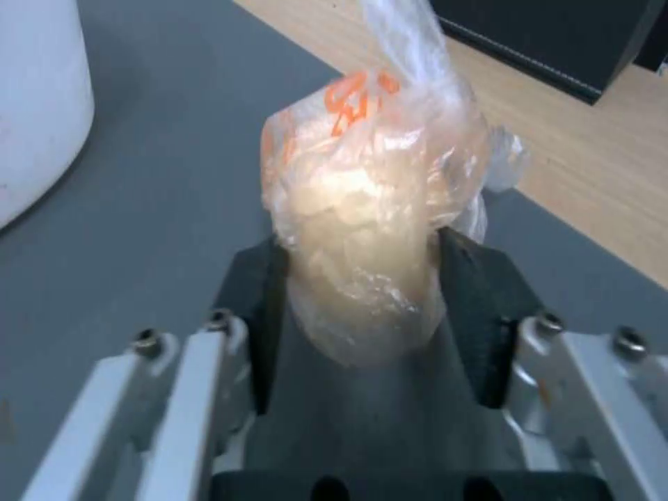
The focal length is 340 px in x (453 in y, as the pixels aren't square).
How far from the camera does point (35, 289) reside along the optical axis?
0.14 metres

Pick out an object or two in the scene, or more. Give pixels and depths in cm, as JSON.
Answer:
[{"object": "black tissue box", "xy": [557, 41], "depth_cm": 27.1}]

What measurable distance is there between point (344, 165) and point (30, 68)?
13.8cm

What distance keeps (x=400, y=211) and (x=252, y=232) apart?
81 millimetres

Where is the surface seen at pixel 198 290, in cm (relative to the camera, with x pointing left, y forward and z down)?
(5.7, 14.1, 1.2)

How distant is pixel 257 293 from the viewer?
89mm

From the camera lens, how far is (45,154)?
0.505 feet

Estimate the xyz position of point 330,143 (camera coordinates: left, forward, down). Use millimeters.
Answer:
(1, 110, -26)

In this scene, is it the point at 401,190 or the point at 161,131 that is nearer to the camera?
the point at 401,190

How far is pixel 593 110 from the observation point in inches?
10.00

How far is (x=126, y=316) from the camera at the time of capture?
13.2 cm

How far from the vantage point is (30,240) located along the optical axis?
0.492ft

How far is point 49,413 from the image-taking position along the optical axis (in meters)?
0.11

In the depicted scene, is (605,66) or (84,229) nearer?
(84,229)

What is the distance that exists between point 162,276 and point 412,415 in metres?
0.11

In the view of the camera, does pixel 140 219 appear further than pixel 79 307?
Yes

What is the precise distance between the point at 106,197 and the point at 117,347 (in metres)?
0.07

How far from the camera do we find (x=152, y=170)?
181 millimetres
